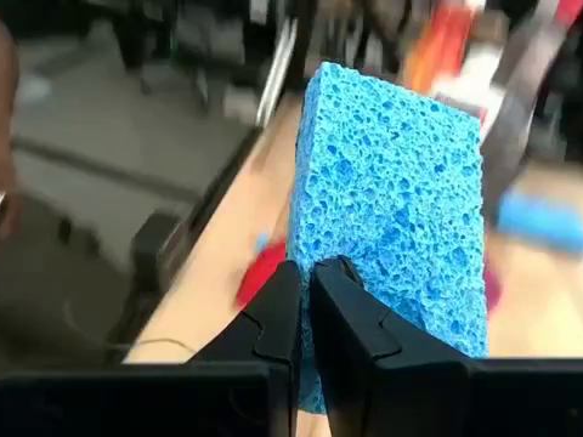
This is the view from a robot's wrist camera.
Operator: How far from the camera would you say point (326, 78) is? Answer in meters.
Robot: ~0.124 m
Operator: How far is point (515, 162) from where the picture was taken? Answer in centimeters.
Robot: ~41.5 cm
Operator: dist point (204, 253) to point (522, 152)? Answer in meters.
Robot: ~0.338 m
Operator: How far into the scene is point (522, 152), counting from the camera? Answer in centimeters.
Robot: ~41.4 cm
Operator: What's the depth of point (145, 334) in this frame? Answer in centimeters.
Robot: ~28.9 cm
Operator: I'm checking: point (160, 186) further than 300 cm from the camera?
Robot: no
